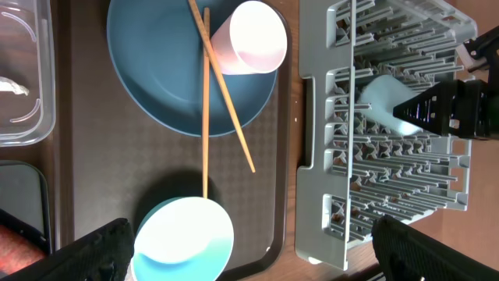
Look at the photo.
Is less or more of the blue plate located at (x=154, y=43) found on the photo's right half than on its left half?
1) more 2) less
2
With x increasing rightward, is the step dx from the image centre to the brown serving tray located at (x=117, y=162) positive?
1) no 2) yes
1
